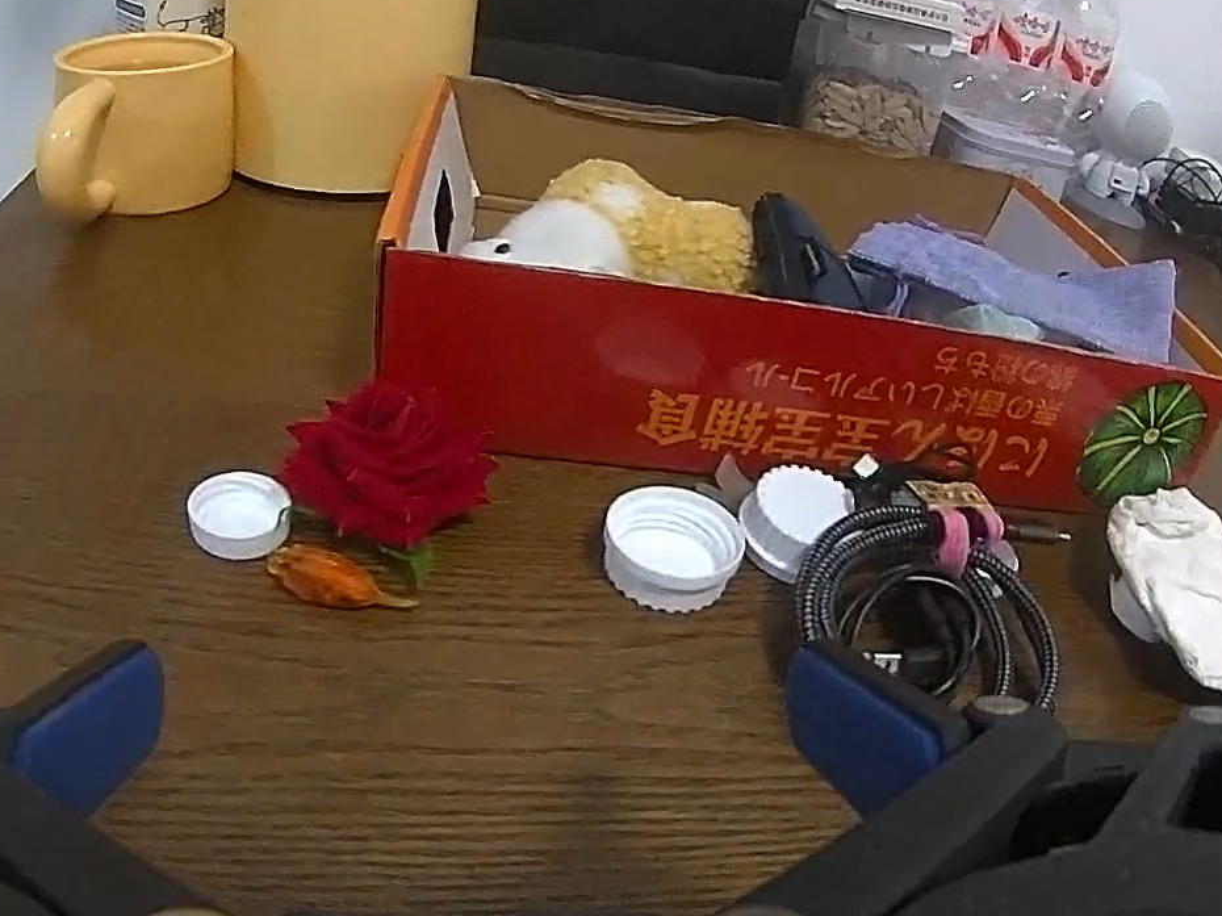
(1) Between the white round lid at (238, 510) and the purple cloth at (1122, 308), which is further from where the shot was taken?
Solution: Measured from the camera, the farther of the purple cloth at (1122, 308) and the white round lid at (238, 510) is the purple cloth.
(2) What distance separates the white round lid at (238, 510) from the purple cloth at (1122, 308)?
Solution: A string stretched from the white round lid at (238, 510) to the purple cloth at (1122, 308) would measure 0.357 metres.
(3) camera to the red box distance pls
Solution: The camera sees the red box at a depth of 0.307 metres.
